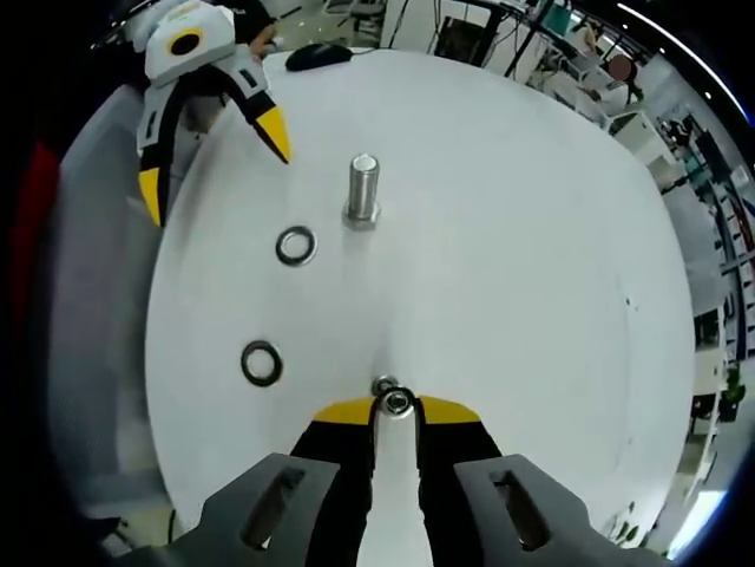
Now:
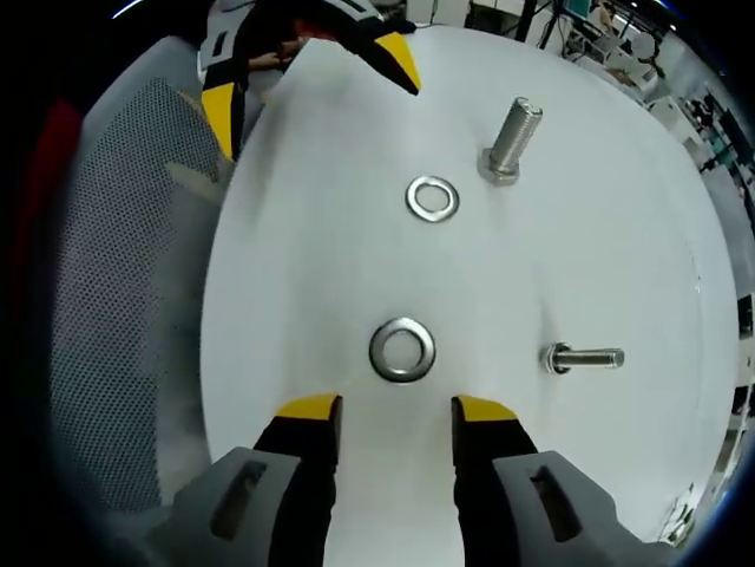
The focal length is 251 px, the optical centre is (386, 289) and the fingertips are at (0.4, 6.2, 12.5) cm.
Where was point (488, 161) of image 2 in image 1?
[348, 210]
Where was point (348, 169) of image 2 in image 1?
[242, 221]
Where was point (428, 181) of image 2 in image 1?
[295, 231]
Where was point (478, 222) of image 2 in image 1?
[335, 263]
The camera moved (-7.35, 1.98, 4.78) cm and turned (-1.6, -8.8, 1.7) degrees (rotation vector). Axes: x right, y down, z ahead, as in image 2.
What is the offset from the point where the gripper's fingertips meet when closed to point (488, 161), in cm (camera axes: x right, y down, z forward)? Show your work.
Same point in image 1: (348, 210)
Lens distortion: too large to triangulate
Estimated depth ≈ 14.9 cm
Right of the camera ≈ 7.2 cm
Down from the camera ≈ -9.0 cm
From the fingertips = (right, down, depth) − fingertips = (7.2, -9.0, 14.9) − (0.4, 6.2, 12.5) = (6.8, -15.2, 2.4) cm
Would the fingertips close on that exact spot? no
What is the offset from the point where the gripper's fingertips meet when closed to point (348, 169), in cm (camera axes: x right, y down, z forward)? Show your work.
Same point in image 1: (242, 221)
Lens distortion: too large to triangulate
Estimated depth ≈ 16.2 cm
Right of the camera ≈ -2.7 cm
Down from the camera ≈ -8.5 cm
From the fingertips = (right, down, depth) − fingertips = (-2.7, -8.5, 16.2) − (0.4, 6.2, 12.5) = (-3.1, -14.7, 3.7) cm
Would the fingertips close on that exact spot? no
